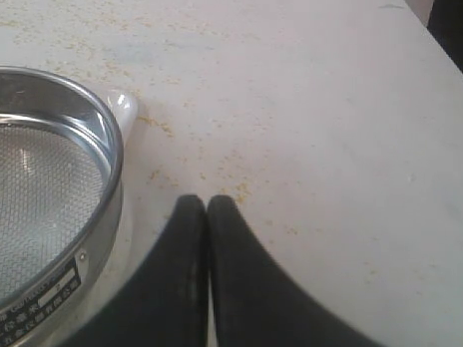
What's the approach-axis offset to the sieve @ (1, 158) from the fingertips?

21.0 cm

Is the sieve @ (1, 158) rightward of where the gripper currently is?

no

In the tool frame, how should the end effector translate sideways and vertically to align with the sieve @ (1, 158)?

left: 13.5 cm, down: 8.3 cm

